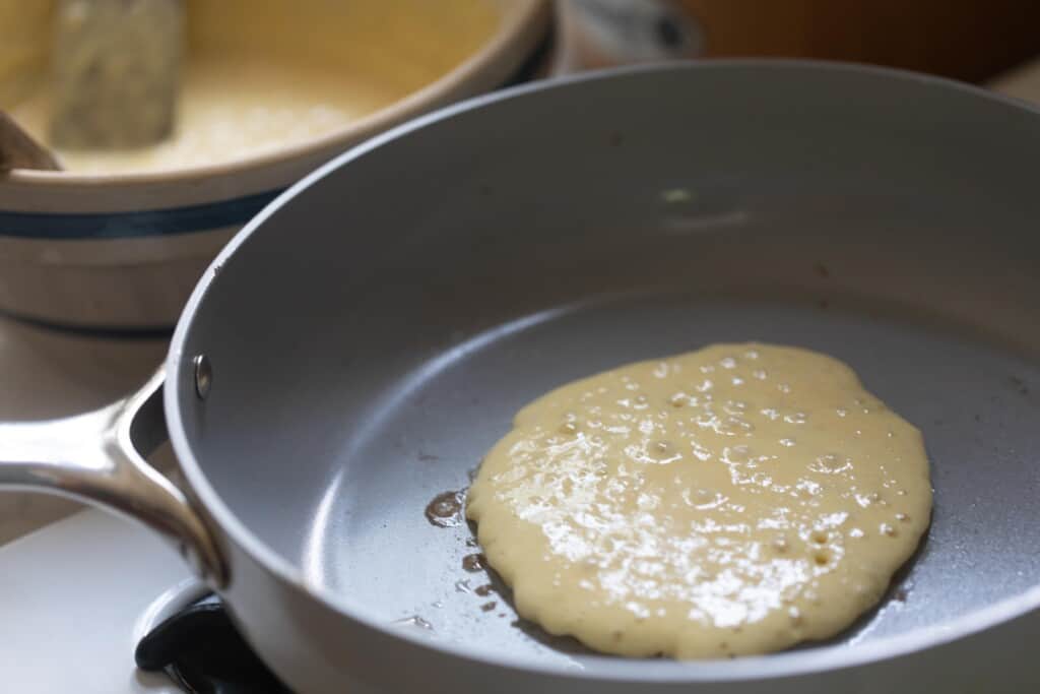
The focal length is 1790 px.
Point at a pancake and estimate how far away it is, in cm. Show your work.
Pixel: (703, 503)
Edge pixels: (478, 524), (927, 481)
Size in the image = √((927 − 478)² + (524 − 481)²) = 451 px
True size ≈ 11.5 cm
Distance = focal length × true size ÷ size in the image = 1790 × 11.5 ÷ 451 = 45.6 cm
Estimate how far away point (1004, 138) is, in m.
0.516
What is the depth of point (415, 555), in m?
0.458
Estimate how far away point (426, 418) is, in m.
0.503
